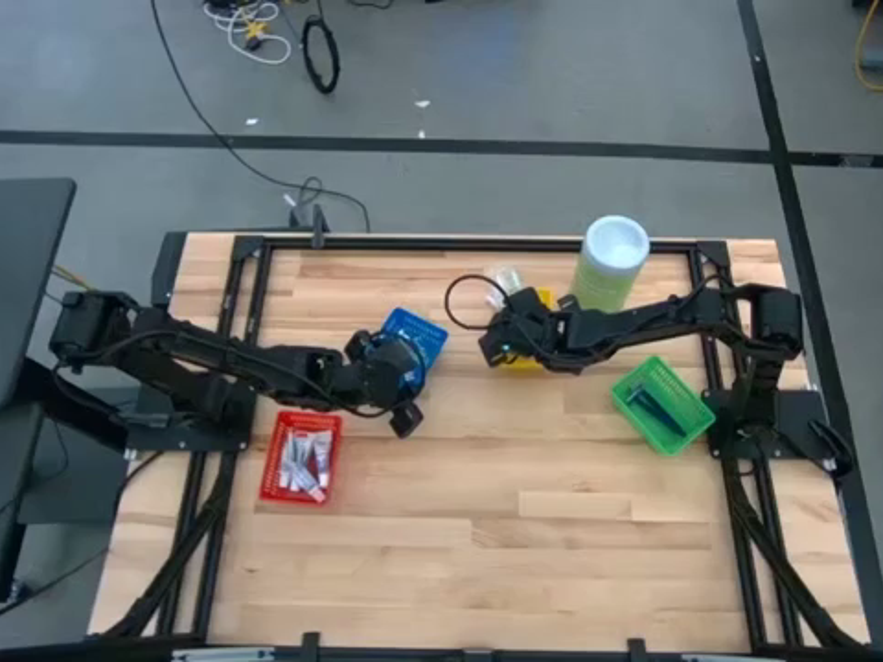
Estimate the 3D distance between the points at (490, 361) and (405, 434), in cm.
19.4
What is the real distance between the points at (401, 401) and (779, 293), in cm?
53.6
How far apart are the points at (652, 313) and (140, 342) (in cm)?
62.1
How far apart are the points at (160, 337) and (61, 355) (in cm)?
11.6
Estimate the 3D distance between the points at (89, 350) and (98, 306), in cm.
5.5
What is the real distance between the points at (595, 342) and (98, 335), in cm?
62.0
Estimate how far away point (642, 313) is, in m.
0.77
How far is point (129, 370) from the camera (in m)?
0.78
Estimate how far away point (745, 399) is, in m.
0.89
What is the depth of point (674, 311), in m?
0.73
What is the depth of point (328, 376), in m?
0.79
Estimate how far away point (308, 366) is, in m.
0.79
